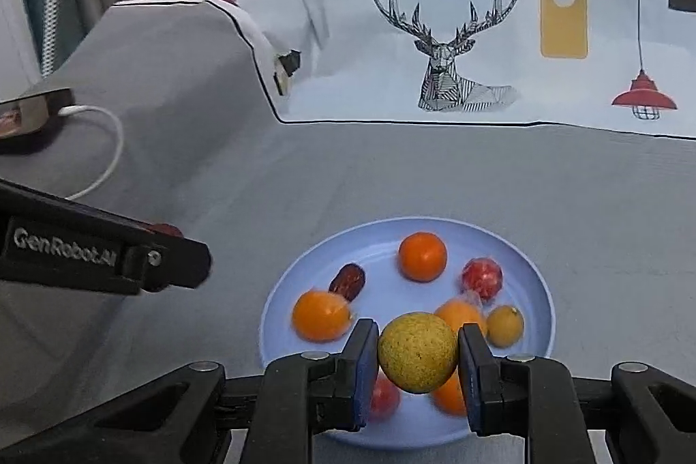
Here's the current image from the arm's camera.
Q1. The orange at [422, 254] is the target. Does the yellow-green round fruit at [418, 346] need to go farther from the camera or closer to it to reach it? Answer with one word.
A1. Farther

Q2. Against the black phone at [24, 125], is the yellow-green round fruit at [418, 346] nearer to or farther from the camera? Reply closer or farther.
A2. Closer

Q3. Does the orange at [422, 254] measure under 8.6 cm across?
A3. Yep

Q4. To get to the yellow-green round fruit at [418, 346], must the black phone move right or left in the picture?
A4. Right

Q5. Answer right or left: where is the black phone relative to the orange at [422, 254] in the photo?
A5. Left

